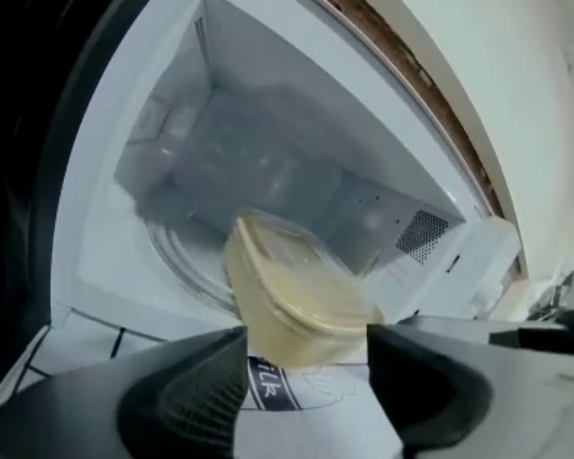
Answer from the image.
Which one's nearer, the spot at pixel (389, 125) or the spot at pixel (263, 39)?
The spot at pixel (263, 39).
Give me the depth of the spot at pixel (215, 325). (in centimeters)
15.2 centimetres.
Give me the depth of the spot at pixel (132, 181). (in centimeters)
19.8 centimetres.
